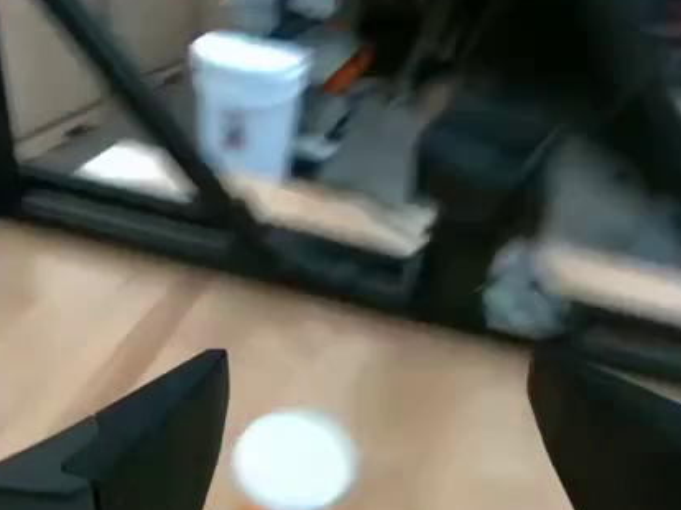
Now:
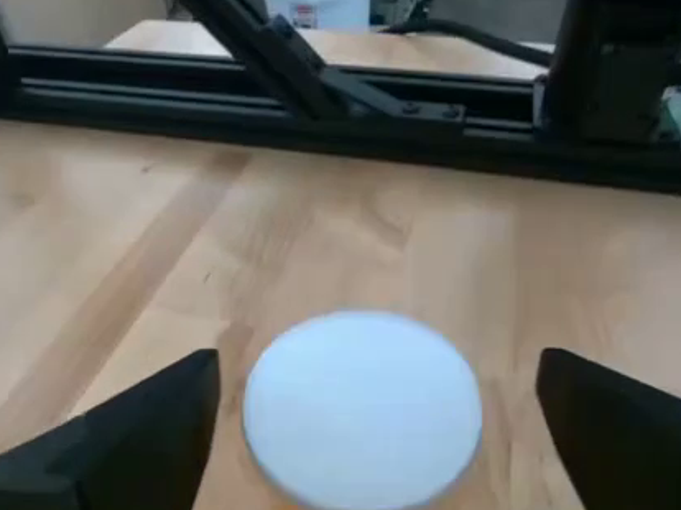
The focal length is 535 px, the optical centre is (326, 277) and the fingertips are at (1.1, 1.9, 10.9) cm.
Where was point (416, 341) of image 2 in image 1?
[329, 429]
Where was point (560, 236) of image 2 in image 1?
[420, 365]
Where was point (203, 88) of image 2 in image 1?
[174, 223]
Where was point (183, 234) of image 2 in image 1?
[158, 339]
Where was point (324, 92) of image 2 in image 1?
[268, 247]
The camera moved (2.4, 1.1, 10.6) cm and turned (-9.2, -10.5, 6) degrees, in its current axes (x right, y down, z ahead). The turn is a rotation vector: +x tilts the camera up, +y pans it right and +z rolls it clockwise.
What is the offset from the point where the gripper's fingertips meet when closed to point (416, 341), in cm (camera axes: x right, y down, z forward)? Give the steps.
In image 1: (329, 429)
Lens distortion: small, but there's too little parallax to triangulate reliably
Depth by eye ≈ 10.4 cm
Right of the camera = (x - centre x) · depth / focal length = (416 - 326) · 10.4 / 535 = 1.7 cm
Down from the camera = (y - centre y) · depth / focal length = (341 - 277) · 10.4 / 535 = 1.2 cm
Offset = (right, down, depth) - fingertips = (1.7, 1.2, 10.4) - (1.1, 1.9, 10.9) = (0.6, -0.7, -0.5) cm
Would the fingertips close on that exact spot? yes
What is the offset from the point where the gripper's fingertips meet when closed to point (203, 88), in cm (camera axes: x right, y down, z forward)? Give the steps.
In image 1: (174, 223)
Lens distortion: small
Without the rotation = (174, 223) rotated by (9.2, 10.5, -6) degrees = (264, 149)
Parallax in x = 264 - 203 = 61 px
Pixels from centre = 264 - 326 = -62 px
Depth = (focal length · move right - pixels from centre · move ahead) / parallax = (535 · 2.4 - (-62) · 10.6) / 61 = (1284 - (-657.2)) / 61 = 1941.2 / 61 = 31.8 cm
Right of the camera ≈ -7.4 cm
Down from the camera ≈ -11.4 cm
Offset = (right, down, depth) - fingertips = (-7.4, -11.4, 31.8) - (1.1, 1.9, 10.9) = (-8.5, -13.3, 20.9) cm
Would the fingertips close on that exact spot? no
